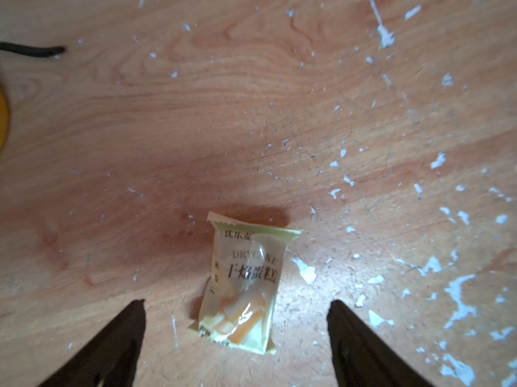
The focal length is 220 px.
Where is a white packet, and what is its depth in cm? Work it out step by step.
Pixel: (235, 317)
Endpoints: (230, 347), (254, 224)
Size in the image = √((254 - 230)² + (347 - 224)²) = 125 px
Physical size ≈ 6.7 cm
Depth = focal length · physical size / size in the image = 220 · 6.7 / 125 = 11.8 cm
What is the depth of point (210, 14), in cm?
13.5
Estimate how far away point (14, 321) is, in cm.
14.8
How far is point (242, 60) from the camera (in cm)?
13.5
